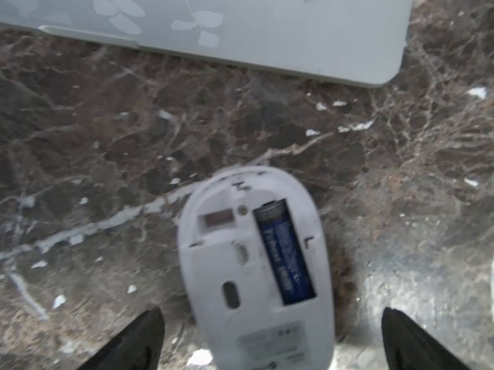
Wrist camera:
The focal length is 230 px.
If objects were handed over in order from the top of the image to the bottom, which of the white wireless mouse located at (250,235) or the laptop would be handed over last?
the white wireless mouse
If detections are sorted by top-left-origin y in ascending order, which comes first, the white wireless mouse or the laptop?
the laptop
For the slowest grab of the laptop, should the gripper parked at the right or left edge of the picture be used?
left
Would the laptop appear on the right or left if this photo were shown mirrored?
left
